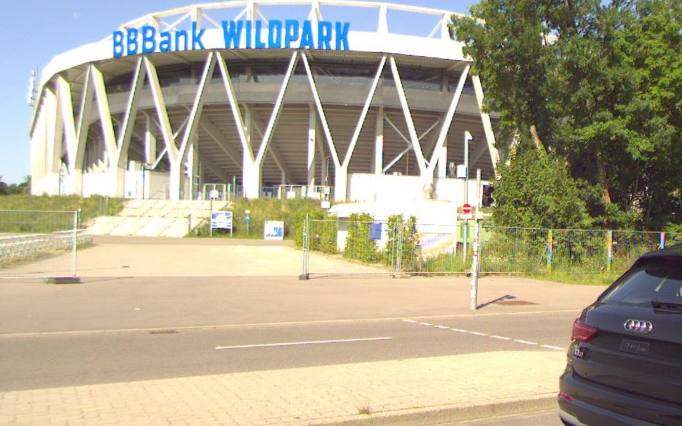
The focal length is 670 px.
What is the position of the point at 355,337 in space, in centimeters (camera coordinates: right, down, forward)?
(25, 194, 1078)

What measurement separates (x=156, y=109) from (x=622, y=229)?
208ft

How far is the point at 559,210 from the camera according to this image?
29.0 m

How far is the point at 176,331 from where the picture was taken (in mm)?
11966

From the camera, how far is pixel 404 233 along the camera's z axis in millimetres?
24429

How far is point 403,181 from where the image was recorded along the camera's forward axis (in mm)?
78410

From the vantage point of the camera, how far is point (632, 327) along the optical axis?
358cm

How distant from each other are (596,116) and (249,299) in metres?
20.4

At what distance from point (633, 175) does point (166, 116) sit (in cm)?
6219

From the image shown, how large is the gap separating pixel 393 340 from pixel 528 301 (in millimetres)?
8236

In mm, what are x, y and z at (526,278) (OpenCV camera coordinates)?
(6887, 2316, 24053)

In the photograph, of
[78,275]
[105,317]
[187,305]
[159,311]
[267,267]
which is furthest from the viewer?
[267,267]

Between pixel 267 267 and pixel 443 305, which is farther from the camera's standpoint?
pixel 267 267

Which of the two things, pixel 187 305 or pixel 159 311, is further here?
pixel 187 305

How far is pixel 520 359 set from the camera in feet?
24.8

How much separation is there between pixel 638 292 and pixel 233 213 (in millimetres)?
63405

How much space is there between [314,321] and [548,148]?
2443 cm

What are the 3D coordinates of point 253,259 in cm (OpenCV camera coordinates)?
(-375, 200, 3018)

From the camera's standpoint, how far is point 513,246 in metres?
28.2

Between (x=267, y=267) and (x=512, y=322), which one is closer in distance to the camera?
(x=512, y=322)

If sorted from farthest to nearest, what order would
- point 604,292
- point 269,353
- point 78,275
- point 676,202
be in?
point 676,202 → point 78,275 → point 269,353 → point 604,292

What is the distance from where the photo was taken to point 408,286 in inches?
796

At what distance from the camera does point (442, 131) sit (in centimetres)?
7792
